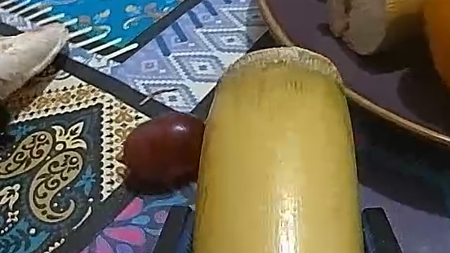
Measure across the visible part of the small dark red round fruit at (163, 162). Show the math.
True span ≈ 2.2 cm
Endpoints: (163, 116), (163, 188)
Span in pixels = 188 - 116 = 72 px
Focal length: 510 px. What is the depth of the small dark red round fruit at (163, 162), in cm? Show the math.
Distance from the camera = focal length · true span / span in pixels = 510 · 2.2 / 72 = 15.6 cm
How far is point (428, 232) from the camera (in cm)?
13.4
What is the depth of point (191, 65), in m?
0.188
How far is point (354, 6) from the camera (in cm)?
16.7
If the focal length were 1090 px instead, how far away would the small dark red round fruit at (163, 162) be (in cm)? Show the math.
Distance from the camera = focal length · true span / span in pixels = 1090 · 2.2 / 72 = 33.3 cm
